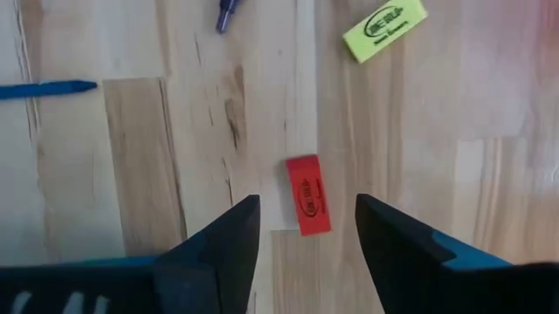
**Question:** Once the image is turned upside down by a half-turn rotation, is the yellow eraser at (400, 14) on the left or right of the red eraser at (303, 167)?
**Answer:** left

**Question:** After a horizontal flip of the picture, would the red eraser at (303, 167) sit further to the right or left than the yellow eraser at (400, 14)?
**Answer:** right

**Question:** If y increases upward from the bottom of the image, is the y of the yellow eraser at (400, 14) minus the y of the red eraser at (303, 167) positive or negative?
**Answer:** positive

